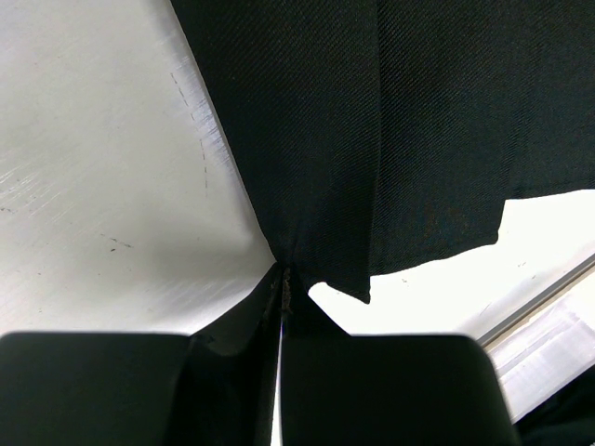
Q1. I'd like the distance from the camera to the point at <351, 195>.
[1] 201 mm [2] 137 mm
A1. [2]

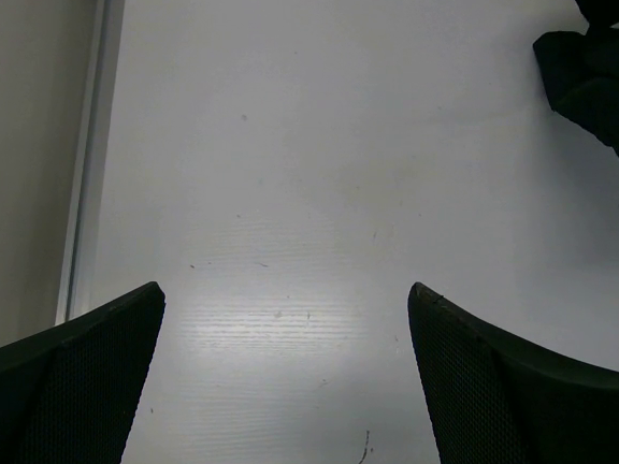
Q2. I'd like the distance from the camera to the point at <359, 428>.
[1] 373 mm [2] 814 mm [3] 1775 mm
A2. [1]

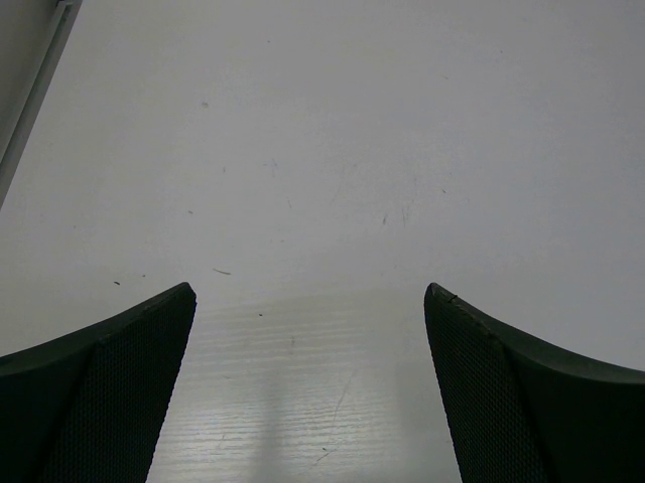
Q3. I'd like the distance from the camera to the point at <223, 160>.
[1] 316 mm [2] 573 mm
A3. [1]

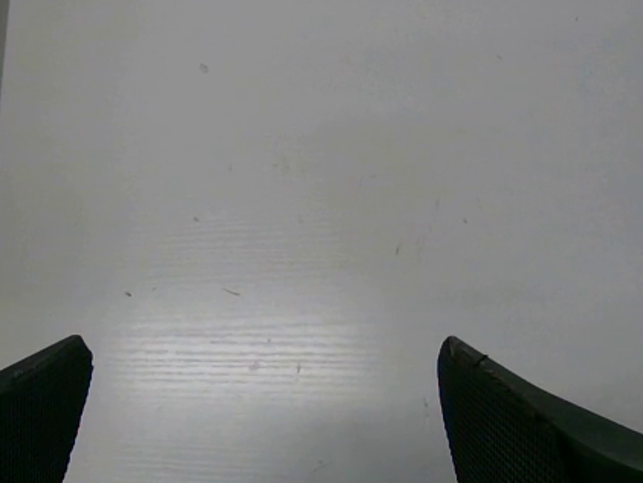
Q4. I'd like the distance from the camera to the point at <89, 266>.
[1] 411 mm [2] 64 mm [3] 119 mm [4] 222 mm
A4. [1]

